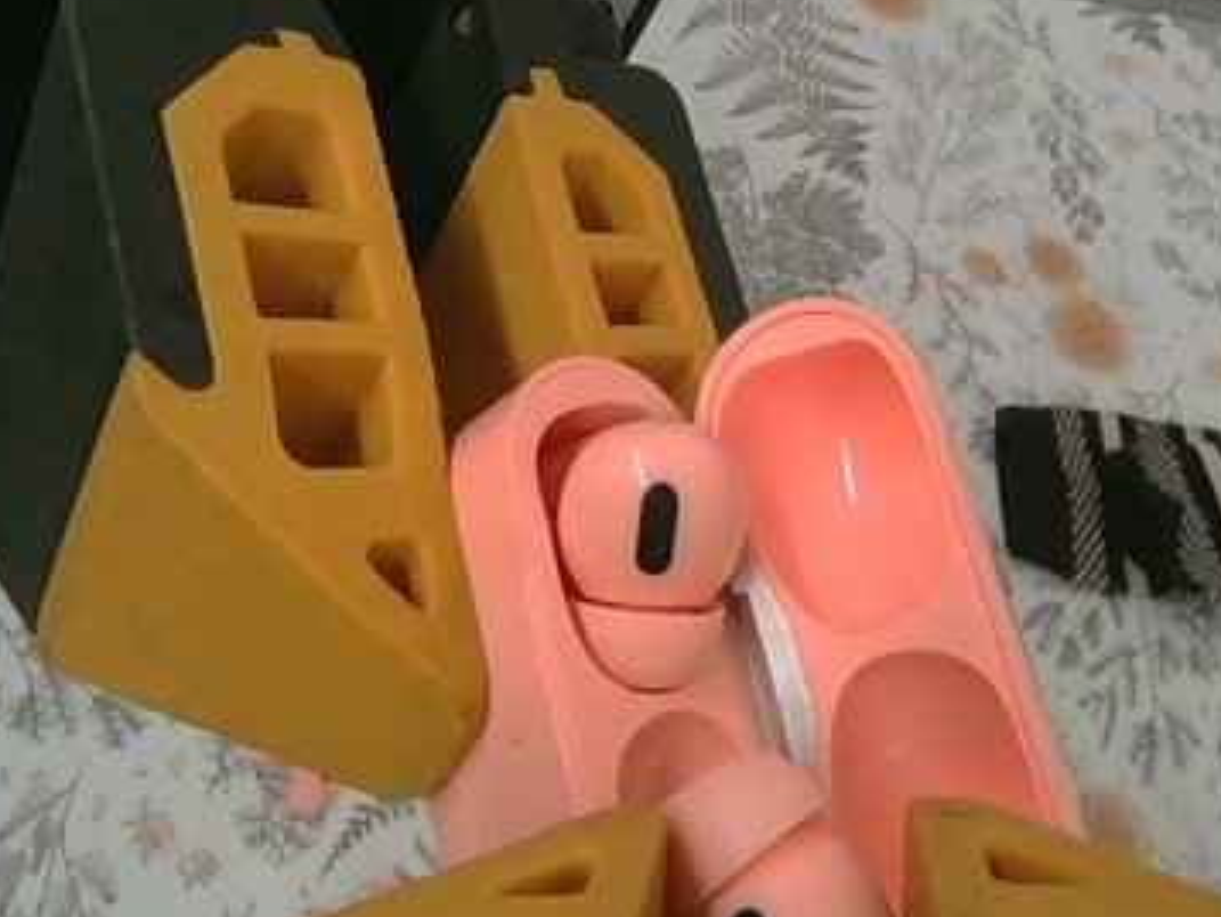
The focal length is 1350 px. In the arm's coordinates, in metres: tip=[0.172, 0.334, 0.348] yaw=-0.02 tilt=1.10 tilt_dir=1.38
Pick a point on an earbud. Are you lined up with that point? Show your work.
Earbud: pixel (651, 501)
Spot straight below the gripper: (788, 872)
Offset right in the image: about -0.012 m
Offset up in the image: about 0.027 m
Image right, in the arm's axes = (cos(yaw), sin(yaw)) = (cos(-0.02), sin(-0.02)) = (1.000, -0.020)
Image up, in the arm's axes = (-sin(yaw), cos(yaw)) = (0.020, 1.000)
Move = offset right * image right + offset up * image up = -0.012 * (1.000, -0.020) + 0.027 * (0.020, 1.000) = (-0.011, 0.027) m
New position = tip + move = (0.172, 0.334) + (-0.011, 0.027) = (0.161, 0.361) m
Distance to move = sqrt((-0.011)^2 + 0.027^2) = 0.029 m
Lined up (within 0.02 m)? 0.029 >= 0.02, so no
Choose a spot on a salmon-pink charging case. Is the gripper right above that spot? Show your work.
Salmon-pink charging case: pixel (863, 528)
Spot straight below the gripper: (788, 872)
Offset right in the image: about 0.008 m
Offset up in the image: about 0.030 m
Image right, in the arm's axes = (cos(yaw), sin(yaw)) = (cos(-0.02), sin(-0.02)) = (1.000, -0.020)
Image up, in the arm's axes = (-sin(yaw), cos(yaw)) = (0.020, 1.000)
Move = offset right * image right + offset up * image up = 0.008 * (1.000, -0.020) + 0.030 * (0.020, 1.000) = (0.009, 0.030) m
New position = tip + move = (0.172, 0.334) + (0.009, 0.030) = (0.181, 0.364) m
Distance to move = sqrt(0.009^2 + 0.030^2) = 0.031 m
Lined up (within 0.02 m)? 0.031 >= 0.02, so no
